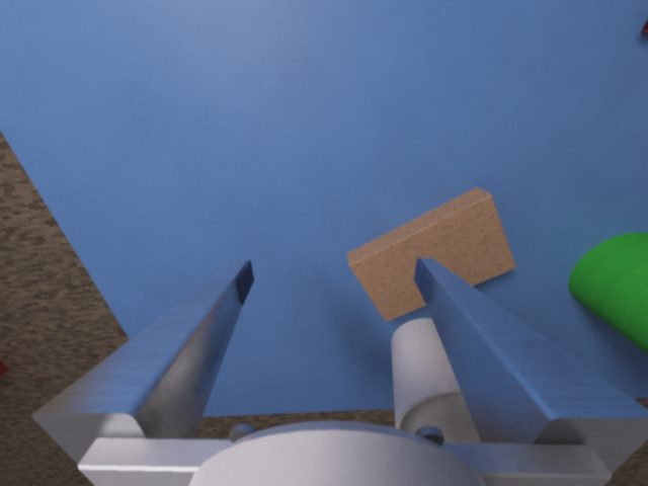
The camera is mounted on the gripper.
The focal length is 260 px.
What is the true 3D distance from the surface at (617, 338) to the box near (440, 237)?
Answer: 9.3 inches
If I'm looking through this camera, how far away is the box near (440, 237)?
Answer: 7.5 inches
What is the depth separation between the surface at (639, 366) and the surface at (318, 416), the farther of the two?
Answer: 47.0 inches
